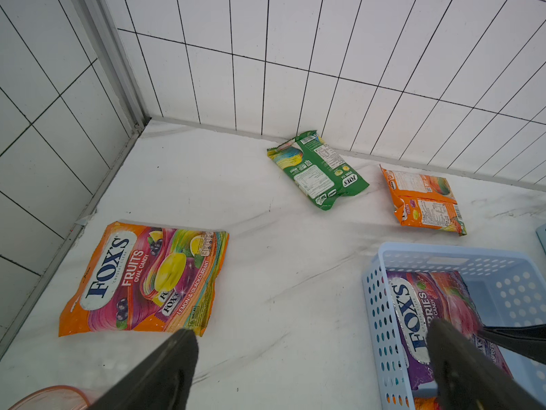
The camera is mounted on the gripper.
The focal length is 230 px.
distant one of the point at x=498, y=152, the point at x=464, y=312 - the point at x=498, y=152
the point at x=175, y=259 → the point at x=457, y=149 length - 604 mm
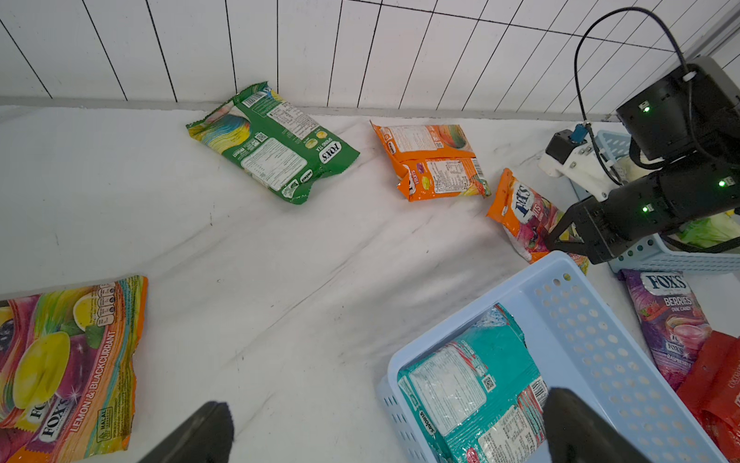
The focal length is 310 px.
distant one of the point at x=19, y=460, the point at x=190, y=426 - the point at x=19, y=460
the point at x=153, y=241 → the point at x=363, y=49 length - 348 mm
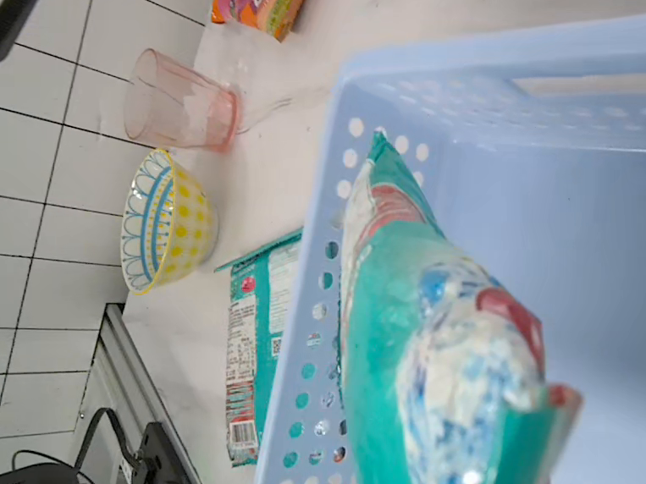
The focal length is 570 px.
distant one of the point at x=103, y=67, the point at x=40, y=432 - the point at x=40, y=432
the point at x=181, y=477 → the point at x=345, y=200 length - 347 mm
